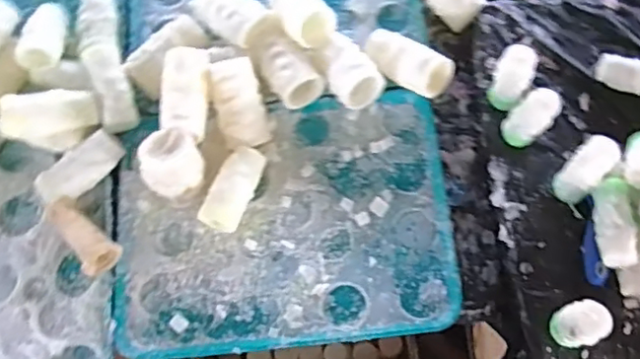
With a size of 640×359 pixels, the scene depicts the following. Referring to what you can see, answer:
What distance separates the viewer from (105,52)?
852 mm

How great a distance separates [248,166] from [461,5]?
38.1 centimetres

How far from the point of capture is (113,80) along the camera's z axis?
0.841 meters

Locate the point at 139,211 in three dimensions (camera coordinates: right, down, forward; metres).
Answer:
(-0.241, 0.043, 0.818)

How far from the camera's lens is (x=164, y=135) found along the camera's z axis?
0.754m

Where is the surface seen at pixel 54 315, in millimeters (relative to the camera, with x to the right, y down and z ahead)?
(-333, 172, 774)

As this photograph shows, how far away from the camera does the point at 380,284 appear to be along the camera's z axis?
2.525 ft

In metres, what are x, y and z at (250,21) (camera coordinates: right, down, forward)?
(-0.095, -0.219, 0.843)

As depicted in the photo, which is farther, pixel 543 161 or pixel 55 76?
pixel 55 76

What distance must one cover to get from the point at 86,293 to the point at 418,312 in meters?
0.425

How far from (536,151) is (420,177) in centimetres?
15.8

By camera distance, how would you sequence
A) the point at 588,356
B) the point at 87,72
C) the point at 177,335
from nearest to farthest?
1. the point at 588,356
2. the point at 177,335
3. the point at 87,72

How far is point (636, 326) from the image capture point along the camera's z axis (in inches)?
27.13

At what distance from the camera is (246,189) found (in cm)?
78.7

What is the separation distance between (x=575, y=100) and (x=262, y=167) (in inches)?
17.25

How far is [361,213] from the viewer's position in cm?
80.3

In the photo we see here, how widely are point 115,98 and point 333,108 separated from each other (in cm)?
29.9

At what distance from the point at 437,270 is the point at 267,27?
405mm

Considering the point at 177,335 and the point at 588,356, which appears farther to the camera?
the point at 177,335

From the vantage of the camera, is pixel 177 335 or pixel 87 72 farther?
pixel 87 72

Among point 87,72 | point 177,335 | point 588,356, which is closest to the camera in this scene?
point 588,356

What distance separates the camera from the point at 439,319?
74.4 centimetres

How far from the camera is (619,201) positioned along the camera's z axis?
688mm
